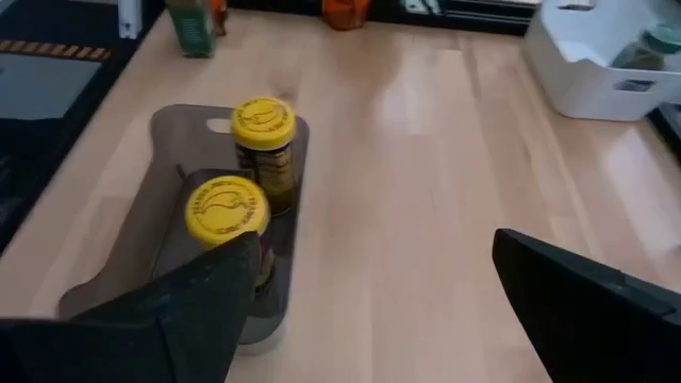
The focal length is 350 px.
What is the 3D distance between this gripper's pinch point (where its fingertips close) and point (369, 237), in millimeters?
230

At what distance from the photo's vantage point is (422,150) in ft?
1.33

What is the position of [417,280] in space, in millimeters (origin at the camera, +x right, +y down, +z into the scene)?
(72, 83, 316)

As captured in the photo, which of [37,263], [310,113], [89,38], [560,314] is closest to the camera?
[560,314]

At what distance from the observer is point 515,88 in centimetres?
48.6

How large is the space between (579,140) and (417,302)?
0.32m

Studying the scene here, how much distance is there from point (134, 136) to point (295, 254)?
0.776ft

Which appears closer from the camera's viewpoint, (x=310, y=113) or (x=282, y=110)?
(x=282, y=110)

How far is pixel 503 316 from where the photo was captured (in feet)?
0.99

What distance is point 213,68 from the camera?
46.5cm

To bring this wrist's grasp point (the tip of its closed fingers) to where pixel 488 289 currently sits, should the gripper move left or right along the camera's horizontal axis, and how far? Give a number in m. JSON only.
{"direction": "right", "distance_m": 0.127}

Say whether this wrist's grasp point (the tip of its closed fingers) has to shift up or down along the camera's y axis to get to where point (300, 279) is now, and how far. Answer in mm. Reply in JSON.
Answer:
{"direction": "down", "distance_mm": 62}

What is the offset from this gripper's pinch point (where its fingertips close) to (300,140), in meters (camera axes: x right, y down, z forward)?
(-0.044, -0.061, 0.189)

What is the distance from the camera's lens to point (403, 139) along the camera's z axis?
0.41 metres

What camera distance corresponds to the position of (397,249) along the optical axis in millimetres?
332

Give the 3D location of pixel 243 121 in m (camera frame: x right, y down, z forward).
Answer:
(-0.072, -0.051, 0.256)

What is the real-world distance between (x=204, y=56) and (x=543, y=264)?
50.2 centimetres

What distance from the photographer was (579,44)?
559 millimetres

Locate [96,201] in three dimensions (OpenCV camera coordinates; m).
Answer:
(-0.241, 0.012, 0.339)

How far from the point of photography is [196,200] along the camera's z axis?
8.30 inches

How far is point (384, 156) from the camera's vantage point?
396mm

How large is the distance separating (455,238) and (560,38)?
439 mm

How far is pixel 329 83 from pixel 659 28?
1.264 feet

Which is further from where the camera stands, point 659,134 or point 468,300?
point 659,134

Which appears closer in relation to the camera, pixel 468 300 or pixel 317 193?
pixel 468 300

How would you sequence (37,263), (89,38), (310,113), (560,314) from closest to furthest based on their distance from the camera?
(560,314), (37,263), (310,113), (89,38)

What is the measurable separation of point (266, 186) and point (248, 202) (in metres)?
0.08
